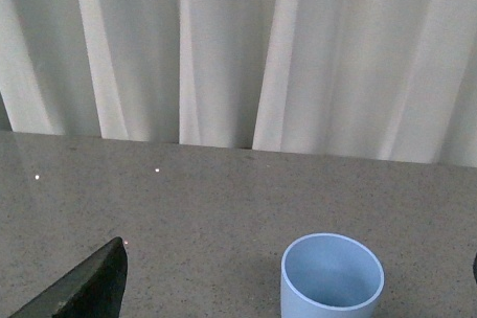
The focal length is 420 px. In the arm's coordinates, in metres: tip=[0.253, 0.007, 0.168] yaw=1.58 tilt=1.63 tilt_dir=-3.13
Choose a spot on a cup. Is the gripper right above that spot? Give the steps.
Cup: pixel (332, 274)
Spot straight below the gripper: below the image
Gap right in the image ≈ 0.062 m
Gap up in the image ≈ 0.207 m
Image right, in the arm's axes = (cos(yaw), sin(yaw)) = (cos(1.58), sin(1.58)) = (-0.009, 1.000)
Image up, in the arm's axes = (-sin(yaw), cos(yaw)) = (-1.000, -0.009)
Move = gap right × image right + gap up × image up = 0.062 × (-0.009, 1.000) + 0.207 × (-1.000, -0.009) = (-0.208, 0.060) m
New position = tip + move = (0.253, 0.007) + (-0.208, 0.060) = (0.045, 0.067) m
Distance to move = √((-0.208)² + 0.060²) = 0.216 m
Lined up (within 0.02 m)? 0.216 ≥ 0.02, so no
